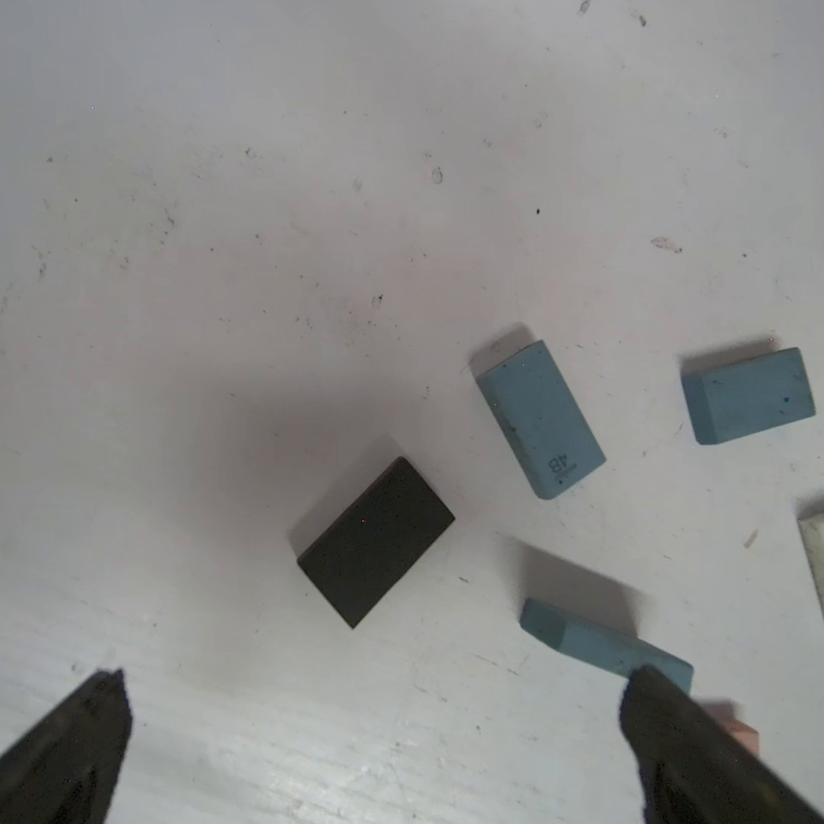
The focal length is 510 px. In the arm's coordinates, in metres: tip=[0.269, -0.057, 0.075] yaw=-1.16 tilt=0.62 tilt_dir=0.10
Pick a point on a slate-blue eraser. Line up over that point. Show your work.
Slate-blue eraser: pixel (602, 647)
Where the gripper would land: (328, 607)
Offset right in the picture ≈ 0.078 m
Offset up in the picture ≈ -0.011 m
Picture right, in the arm's axes = (cos(yaw), sin(yaw)) = (cos(-1.16), sin(-1.16)) = (0.399, -0.917)
Picture up, in the arm's axes = (-sin(yaw), cos(yaw)) = (0.917, 0.399)
Move = offset right × picture right + offset up × picture up = 0.078 × (0.399, -0.917) + (-0.011) × (0.917, 0.399) = (0.021, -0.076) m
New position = tip + move = (0.269, -0.057) + (0.021, -0.076) = (0.290, -0.133) m
Length of the move = √(0.021² + (-0.076)²) = 0.079 m
Lined up to begin with (within 0.02 m)? 0.079 ≥ 0.02, so no
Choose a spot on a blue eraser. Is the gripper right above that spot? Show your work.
Blue eraser: pixel (541, 422)
Where the gripper would land: (328, 607)
Offset right in the picture ≈ 0.070 m
Offset up in the picture ≈ 0.051 m
Picture right, in the arm's axes = (cos(yaw), sin(yaw)) = (cos(-1.16), sin(-1.16)) = (0.399, -0.917)
Picture up, in the arm's axes = (-sin(yaw), cos(yaw)) = (0.917, 0.399)
Move = offset right × picture right + offset up × picture up = 0.070 × (0.399, -0.917) + 0.051 × (0.917, 0.399) = (0.075, -0.044) m
New position = tip + move = (0.269, -0.057) + (0.075, -0.044) = (0.344, -0.101) m
Length of the move = √(0.075² + (-0.044)²) = 0.087 m
Lined up (within 0.02 m)? 0.087 ≥ 0.02, so no
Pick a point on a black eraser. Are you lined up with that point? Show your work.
Black eraser: pixel (389, 527)
Where the gripper would land: (328, 607)
Offset right in the picture ≈ 0.019 m
Offset up in the picture ≈ 0.021 m
Picture right, in the arm's axes = (cos(yaw), sin(yaw)) = (cos(-1.16), sin(-1.16)) = (0.399, -0.917)
Picture up, in the arm's axes = (-sin(yaw), cos(yaw)) = (0.917, 0.399)
Move = offset right × picture right + offset up × picture up = 0.019 × (0.399, -0.917) + 0.021 × (0.917, 0.399) = (0.027, -0.009) m
New position = tip + move = (0.269, -0.057) + (0.027, -0.009) = (0.296, -0.066) m
Length of the move = √(0.027² + (-0.009)²) = 0.028 m
Lined up (within 0.02 m)? 0.028 ≥ 0.02, so no
